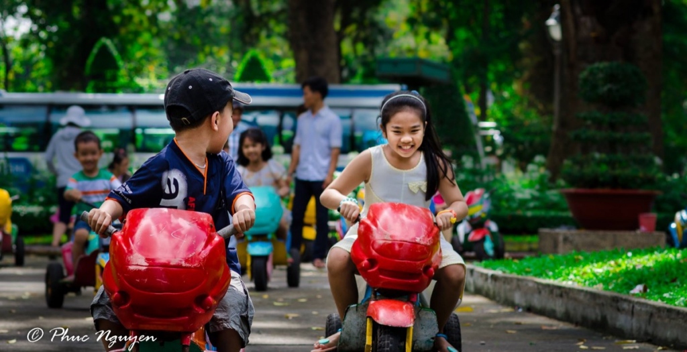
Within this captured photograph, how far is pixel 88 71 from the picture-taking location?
30391mm

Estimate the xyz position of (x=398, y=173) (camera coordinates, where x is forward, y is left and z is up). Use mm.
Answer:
(5672, -291, 14)

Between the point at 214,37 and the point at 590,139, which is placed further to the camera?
the point at 214,37

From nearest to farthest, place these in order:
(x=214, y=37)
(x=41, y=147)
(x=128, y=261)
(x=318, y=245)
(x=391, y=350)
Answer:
(x=128, y=261), (x=391, y=350), (x=318, y=245), (x=41, y=147), (x=214, y=37)

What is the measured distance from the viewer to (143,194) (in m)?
4.27

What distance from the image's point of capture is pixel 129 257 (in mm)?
3594

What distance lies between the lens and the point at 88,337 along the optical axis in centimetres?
689

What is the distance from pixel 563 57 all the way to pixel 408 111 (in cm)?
1945

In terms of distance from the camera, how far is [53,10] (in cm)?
3167

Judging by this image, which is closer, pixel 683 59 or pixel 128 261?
pixel 128 261

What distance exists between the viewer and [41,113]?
27.7m

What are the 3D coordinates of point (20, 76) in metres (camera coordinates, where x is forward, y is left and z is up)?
(54.75, 16.37, 5.03)

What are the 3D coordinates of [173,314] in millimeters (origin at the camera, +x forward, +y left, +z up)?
(3578, 563, -460)

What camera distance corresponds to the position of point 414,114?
5516 mm

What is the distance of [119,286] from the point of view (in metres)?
3.61

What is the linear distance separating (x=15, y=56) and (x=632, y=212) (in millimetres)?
42457

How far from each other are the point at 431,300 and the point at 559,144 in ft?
60.9

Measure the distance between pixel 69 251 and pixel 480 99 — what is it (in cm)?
2534

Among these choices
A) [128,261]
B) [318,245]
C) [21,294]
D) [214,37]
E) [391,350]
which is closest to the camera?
[128,261]

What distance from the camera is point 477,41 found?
30.8m

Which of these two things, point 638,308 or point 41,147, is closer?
point 638,308

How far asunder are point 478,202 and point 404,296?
29.2ft

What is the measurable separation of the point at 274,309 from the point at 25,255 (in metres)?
8.87
